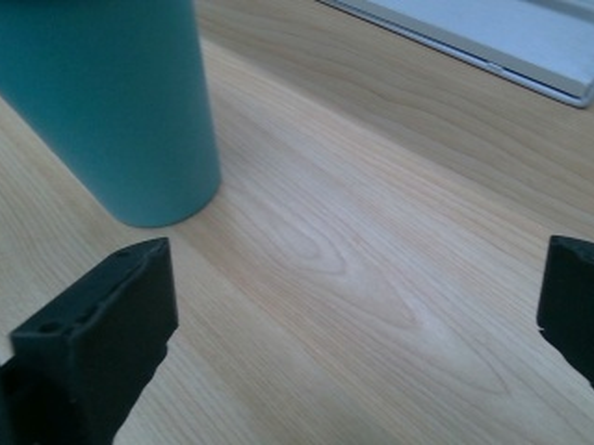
I'd like the distance from the camera to point (130, 102). (Unit: millimetres) No need to be exact. Format: JSON
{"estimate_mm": 141}

What is the distance between the camera and point (312, 258) in millimetres? No need to be exact. Format: JSON
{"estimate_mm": 180}

how far away is point (225, 230) from the camera in this shot
(Unit: millimetres) No need to be exact. Format: JSON
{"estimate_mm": 192}

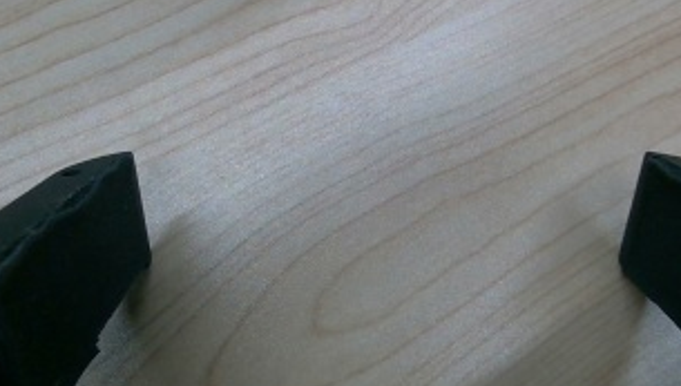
I'd like the distance from the camera to point (550, 10). (Unit: millimetres) No need to be exact. Format: JSON
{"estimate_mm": 122}

What is the distance between the camera and point (449, 378) in millimetres? No need to be exact. Format: JSON
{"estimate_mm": 92}

how far away is point (215, 161) from the camera in this shot
(Unit: millimetres) No need to be exact. Format: JSON
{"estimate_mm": 107}

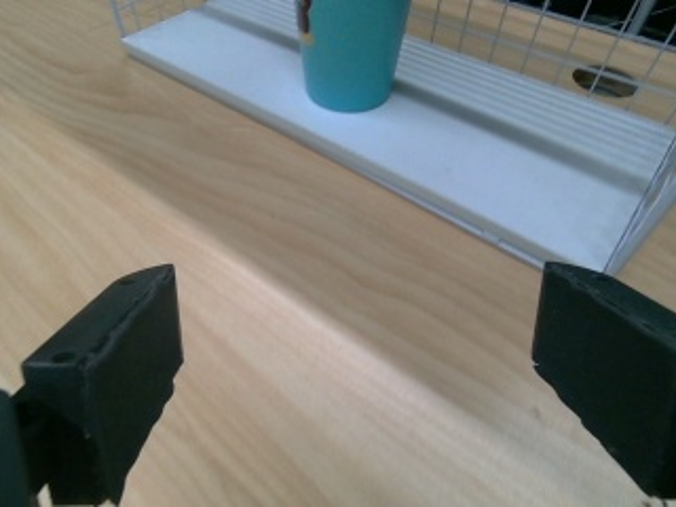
I'd like the distance from the camera to point (573, 484). (Unit: millimetres) No need to be exact. Format: JSON
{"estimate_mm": 180}

What is the distance between the camera and point (127, 231) in millimetres? No need to be exact. Format: JSON
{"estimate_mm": 255}

how far away is point (489, 368) from the camera in this shot
(Unit: millimetres) No need to be exact. Format: JSON
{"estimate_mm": 209}

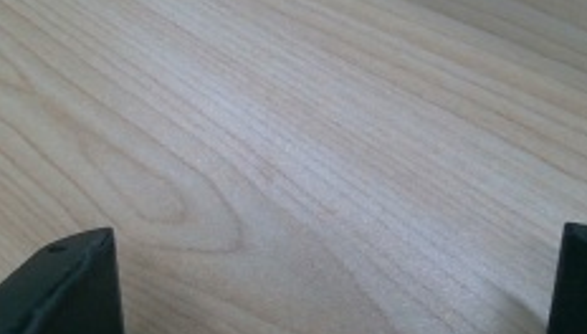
I'd like the distance from the camera to point (1, 246). (Unit: millimetres) No need to be exact. Format: JSON
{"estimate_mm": 111}

What is the distance between the camera and point (51, 211) in millimetres? No need to be exact. Format: JSON
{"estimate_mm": 115}

how far away is point (355, 315) from the camera in this shot
(Unit: millimetres) No need to be exact. Format: JSON
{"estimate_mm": 103}

